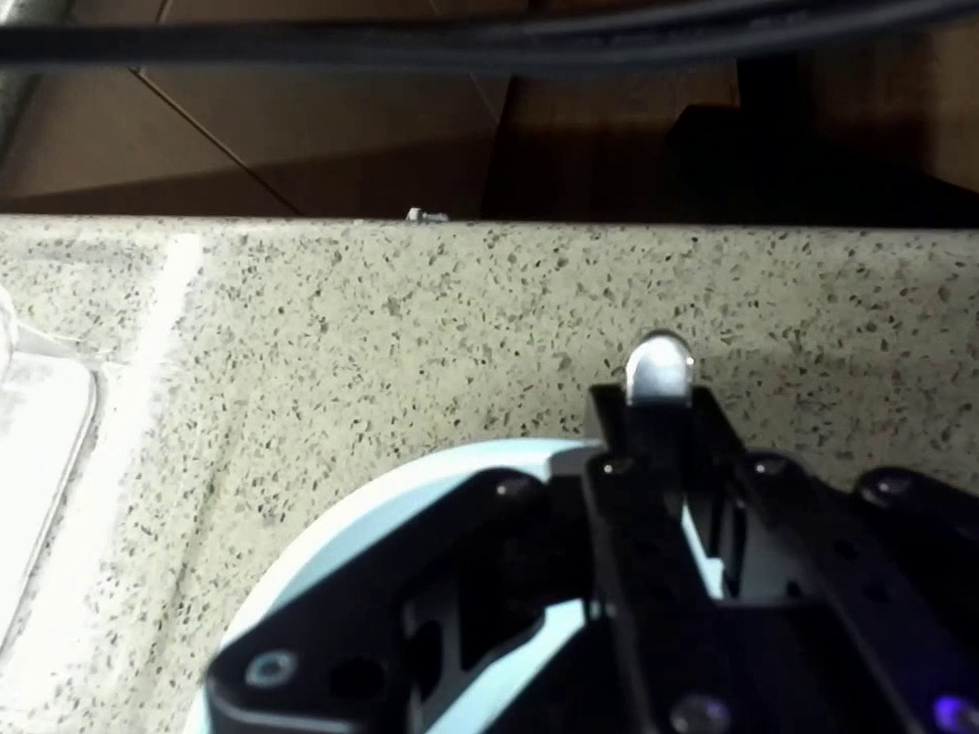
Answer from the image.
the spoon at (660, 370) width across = 1.4cm
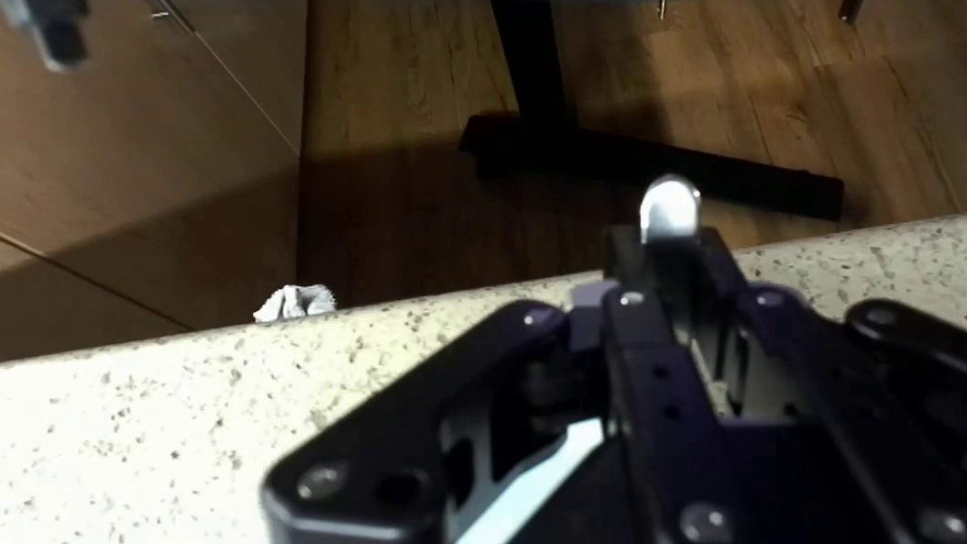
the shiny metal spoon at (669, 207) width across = 1.4cm
